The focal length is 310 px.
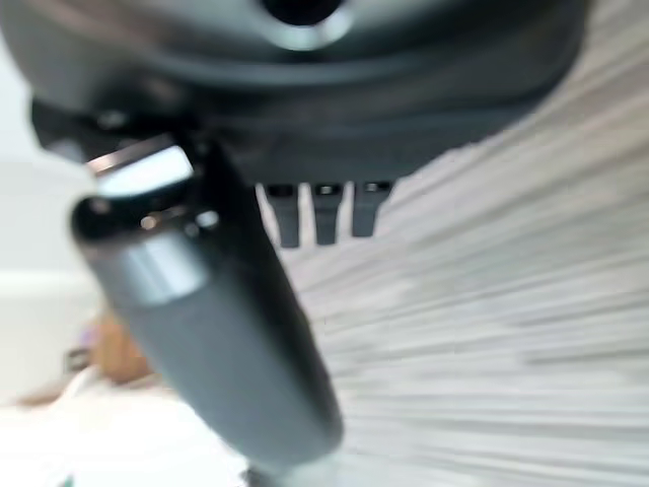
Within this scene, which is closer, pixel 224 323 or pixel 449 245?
pixel 224 323

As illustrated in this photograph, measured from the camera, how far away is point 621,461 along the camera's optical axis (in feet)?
1.31

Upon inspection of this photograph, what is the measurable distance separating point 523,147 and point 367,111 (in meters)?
0.58

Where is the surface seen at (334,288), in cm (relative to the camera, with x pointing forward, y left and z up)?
(82.1, -2.8, -9.3)

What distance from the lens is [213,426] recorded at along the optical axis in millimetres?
70

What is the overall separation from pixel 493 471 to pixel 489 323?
0.816 ft

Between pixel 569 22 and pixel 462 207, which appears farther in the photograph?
pixel 462 207

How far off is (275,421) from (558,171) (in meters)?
0.57

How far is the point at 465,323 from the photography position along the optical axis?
0.56 m

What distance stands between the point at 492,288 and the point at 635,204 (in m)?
0.22

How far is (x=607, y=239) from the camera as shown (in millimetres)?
429

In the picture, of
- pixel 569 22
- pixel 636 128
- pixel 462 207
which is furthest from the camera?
pixel 462 207

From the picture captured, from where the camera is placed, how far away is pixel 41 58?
0.154 feet

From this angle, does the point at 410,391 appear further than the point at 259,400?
Yes

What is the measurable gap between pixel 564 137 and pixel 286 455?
1.945 ft

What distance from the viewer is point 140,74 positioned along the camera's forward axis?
0.158 feet

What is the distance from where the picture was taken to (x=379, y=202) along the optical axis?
0.13 metres

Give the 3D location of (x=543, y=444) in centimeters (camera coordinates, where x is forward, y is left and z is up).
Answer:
(46.8, -33.7, -29.3)

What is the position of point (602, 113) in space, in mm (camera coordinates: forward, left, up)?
(436, -402, 203)

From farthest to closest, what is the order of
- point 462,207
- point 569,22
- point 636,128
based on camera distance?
1. point 462,207
2. point 636,128
3. point 569,22

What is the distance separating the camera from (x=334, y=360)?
0.82 metres

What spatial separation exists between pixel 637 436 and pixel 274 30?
0.61m

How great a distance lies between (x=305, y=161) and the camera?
0.07m
